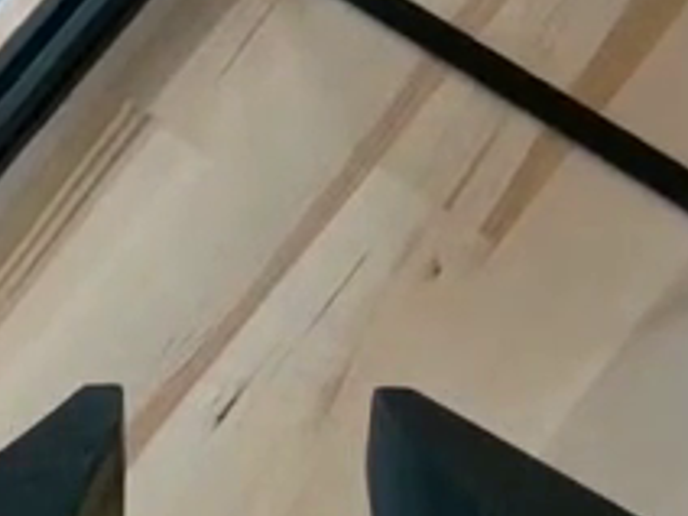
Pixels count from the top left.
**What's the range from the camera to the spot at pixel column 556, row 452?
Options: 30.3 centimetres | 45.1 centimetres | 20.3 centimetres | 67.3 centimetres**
30.3 centimetres

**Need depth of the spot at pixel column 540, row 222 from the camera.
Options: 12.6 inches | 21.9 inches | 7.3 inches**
12.6 inches

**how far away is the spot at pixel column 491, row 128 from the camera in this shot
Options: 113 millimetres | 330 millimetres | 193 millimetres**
330 millimetres

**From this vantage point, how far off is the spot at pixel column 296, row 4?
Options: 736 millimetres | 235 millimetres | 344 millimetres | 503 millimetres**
344 millimetres

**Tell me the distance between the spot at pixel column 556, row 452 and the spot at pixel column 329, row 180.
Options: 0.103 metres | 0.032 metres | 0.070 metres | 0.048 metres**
0.103 metres

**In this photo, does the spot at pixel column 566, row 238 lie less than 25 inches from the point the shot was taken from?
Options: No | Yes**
Yes

